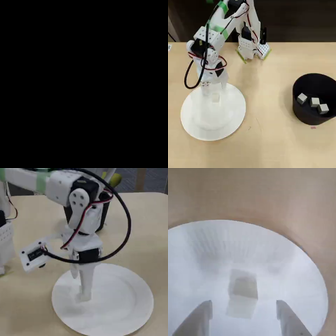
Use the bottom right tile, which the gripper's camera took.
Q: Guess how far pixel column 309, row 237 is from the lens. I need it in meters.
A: 0.127 meters
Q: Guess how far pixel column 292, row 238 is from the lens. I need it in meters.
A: 0.125 meters
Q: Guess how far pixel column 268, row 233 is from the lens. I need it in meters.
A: 0.117 meters
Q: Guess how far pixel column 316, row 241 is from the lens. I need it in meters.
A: 0.130 meters
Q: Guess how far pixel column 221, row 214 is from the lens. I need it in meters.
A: 0.115 meters
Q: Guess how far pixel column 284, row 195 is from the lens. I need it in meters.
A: 0.113 meters
